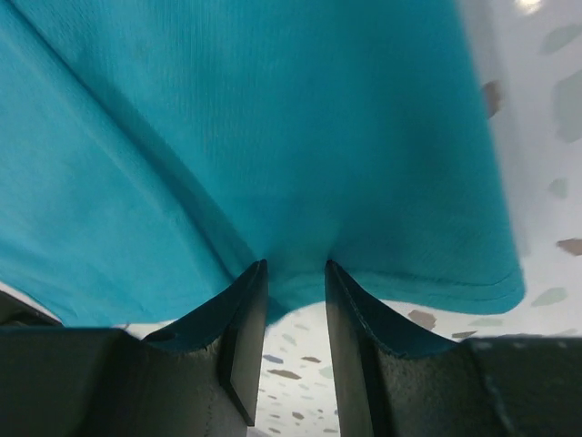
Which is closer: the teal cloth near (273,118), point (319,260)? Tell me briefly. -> That's the teal cloth near (273,118).
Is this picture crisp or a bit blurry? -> It's a bit blurry, with soft detail across the fabric and the surface below.
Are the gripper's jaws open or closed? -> Open, with a gap between them
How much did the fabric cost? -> The photo gives no way to tell what the fabric cost.
